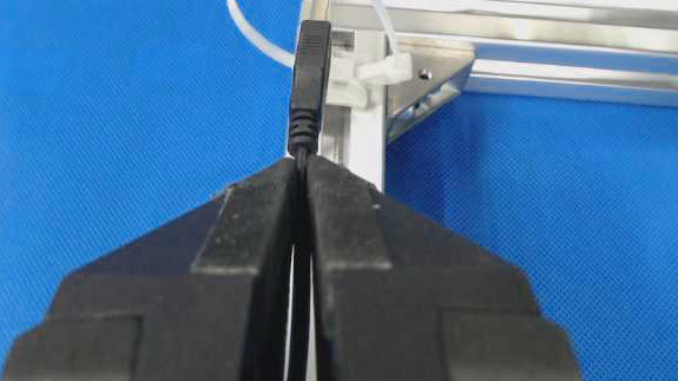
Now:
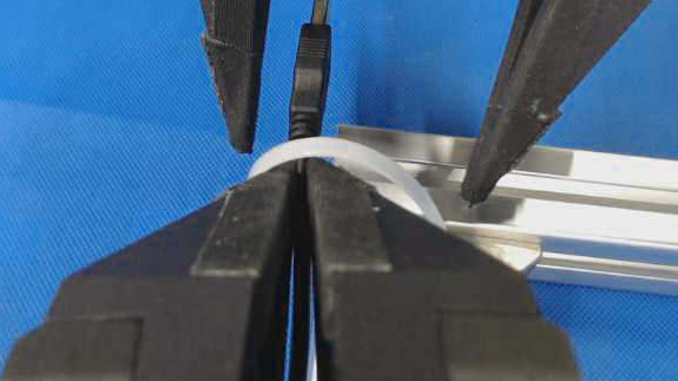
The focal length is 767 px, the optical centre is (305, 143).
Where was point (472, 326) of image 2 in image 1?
on the gripper
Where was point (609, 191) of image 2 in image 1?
[531, 9]
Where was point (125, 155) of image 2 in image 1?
[134, 4]
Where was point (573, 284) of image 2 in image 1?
[507, 96]
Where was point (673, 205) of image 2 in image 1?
[584, 19]
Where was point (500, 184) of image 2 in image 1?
[442, 5]
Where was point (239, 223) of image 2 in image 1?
on the gripper
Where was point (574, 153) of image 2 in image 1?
out of view
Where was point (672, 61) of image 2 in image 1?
out of view
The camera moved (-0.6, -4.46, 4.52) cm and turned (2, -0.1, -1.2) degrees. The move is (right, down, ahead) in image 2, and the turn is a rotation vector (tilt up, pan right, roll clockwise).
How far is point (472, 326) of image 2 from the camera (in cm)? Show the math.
Same point in image 1: it moves with the camera, so can't triangulate
Depth by eye ≈ 8.0 cm
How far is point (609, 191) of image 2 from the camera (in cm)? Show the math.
Same point in image 1: (531, 9)
Lens distortion: small
Corrected for the turn = (531, 9) rotated by (-2, 0.1, 1.2) degrees = (534, 41)
Shift in y = 41 - 191 = -150 px
Pixels from centre = 41 - 143 = -102 px
Depth = (focal length · move down - pixels from centre · move ahead) / shift = (767 · (-4.46) - (-102) · 4.52) / (-150) = (-3420.82 - (-461.04)) / (-150) = -2959.78 / (-150) = 19.7 cm
